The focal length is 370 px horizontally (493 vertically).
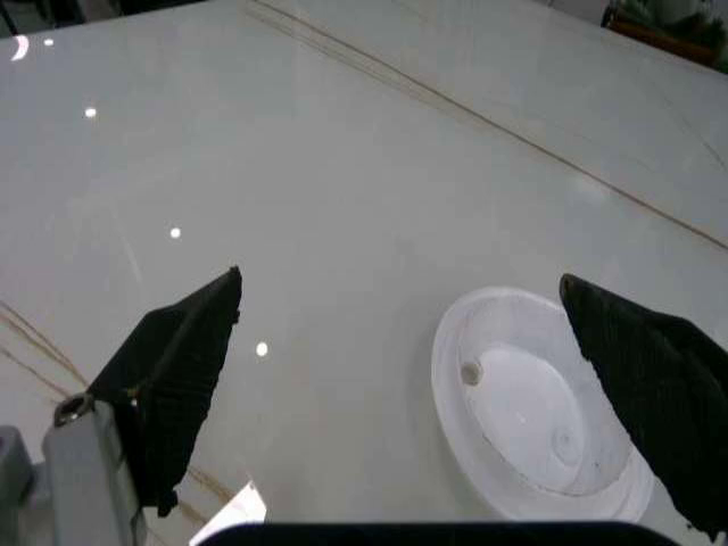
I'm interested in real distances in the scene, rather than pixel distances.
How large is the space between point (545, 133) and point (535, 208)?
0.333ft

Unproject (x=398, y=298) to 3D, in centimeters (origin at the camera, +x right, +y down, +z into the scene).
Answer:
(2.1, 1.0, 21.5)

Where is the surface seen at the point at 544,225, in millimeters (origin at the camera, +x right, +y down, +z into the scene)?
(130, -27, 263)

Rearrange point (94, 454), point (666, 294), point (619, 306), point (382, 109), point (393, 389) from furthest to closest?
point (382, 109), point (666, 294), point (393, 389), point (619, 306), point (94, 454)

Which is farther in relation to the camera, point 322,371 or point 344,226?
point 344,226

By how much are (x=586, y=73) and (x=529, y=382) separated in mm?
379

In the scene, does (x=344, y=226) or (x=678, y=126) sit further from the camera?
(x=678, y=126)

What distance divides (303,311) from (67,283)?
135 mm

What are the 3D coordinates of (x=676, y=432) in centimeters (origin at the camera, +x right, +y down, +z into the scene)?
(6.7, 2.5, 7.7)

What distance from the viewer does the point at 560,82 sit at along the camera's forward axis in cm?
41.5

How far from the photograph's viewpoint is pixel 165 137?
0.975ft

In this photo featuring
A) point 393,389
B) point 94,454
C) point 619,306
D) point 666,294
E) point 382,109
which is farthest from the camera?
point 382,109

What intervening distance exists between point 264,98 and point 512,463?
30.6 cm

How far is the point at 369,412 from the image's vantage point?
0.572 feet

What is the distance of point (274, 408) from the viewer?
6.77 inches

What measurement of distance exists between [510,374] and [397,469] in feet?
0.238

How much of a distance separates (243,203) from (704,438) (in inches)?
9.65

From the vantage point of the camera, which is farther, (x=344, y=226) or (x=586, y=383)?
(x=344, y=226)

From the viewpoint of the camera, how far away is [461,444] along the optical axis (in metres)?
0.156

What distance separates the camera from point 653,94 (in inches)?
16.24

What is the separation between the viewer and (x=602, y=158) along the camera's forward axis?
0.323 meters

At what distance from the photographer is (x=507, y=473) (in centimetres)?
15.0

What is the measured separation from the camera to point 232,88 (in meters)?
0.353
